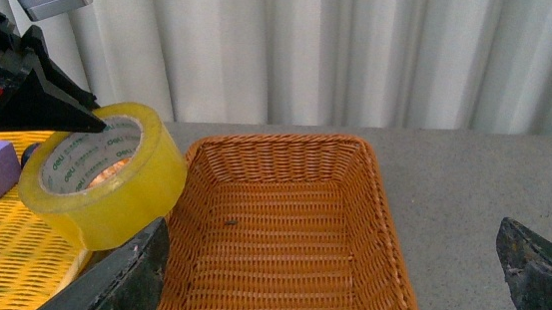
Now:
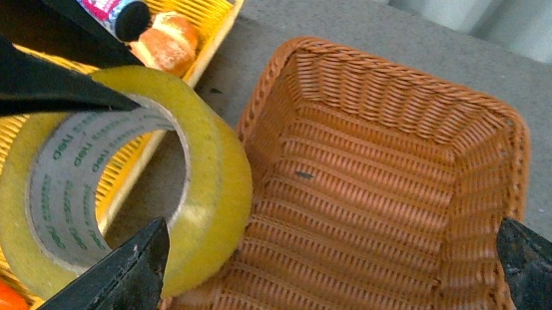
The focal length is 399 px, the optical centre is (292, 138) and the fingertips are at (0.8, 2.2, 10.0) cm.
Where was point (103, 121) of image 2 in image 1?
[82, 149]
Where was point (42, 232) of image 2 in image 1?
[51, 192]
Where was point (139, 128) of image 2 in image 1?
[104, 160]
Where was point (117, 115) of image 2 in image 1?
[92, 142]
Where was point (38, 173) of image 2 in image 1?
[45, 172]
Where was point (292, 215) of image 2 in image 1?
[228, 248]
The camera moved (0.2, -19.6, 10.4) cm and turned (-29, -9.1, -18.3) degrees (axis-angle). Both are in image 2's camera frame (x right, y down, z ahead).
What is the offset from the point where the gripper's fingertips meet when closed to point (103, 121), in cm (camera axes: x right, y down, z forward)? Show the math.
Same point in image 1: (82, 149)
Lens distortion: small
Without the rotation = (82, 149) rotated by (29, 9.1, 18.3) degrees = (173, -126)
Disparity in y = -126 − 121 = -247 px
Pixels from centre = -126 − 138 = -264 px
Depth = (focal length × move down − pixels from centre × move ahead) ÷ disparity = (399 × (-19.6) − (-264) × 10.4) ÷ (-247) = (-7820.4 − (-2745.6)) ÷ (-247) = -5074.8 ÷ (-247) = 20.5 cm
Right of the camera = (x − centre x) × depth ÷ focal length = (103 − 292) × 20.5 ÷ 399 = -9.7 cm
Down from the camera = (y − centre y) × depth ÷ focal length = (121 − 138) × 20.5 ÷ 399 = -0.9 cm
From the fingertips = (right, down, depth) − fingertips = (-9.7, -0.9, 20.5) − (0.8, 2.2, 10.0) = (-10.5, -3.1, 10.5) cm
Would closing now pinch that exact spot? no
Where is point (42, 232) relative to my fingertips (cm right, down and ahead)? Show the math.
Same point in image 1: (51, 192)
Lens distortion: small
Without the rotation = (51, 192) rotated by (29, 9.1, 18.3) degrees = (138, -84)
Disparity in y = -84 − 232 = -316 px
Pixels from centre = -84 − 138 = -222 px
Depth = (focal length × move down − pixels from centre × move ahead) ÷ disparity = (399 × (-19.6) − (-222) × 10.4) ÷ (-316) = (-7820.4 − (-2308.8)) ÷ (-316) = -5511.6 ÷ (-316) = 17.4 cm
Right of the camera ≈ -11.1 cm
Down from the camera ≈ 4.2 cm
From the fingertips = (right, down, depth) − fingertips = (-11.1, 4.2, 17.4) − (0.8, 2.2, 10.0) = (-11.9, 2.0, 7.4) cm
Would closing now pinch that exact spot? no
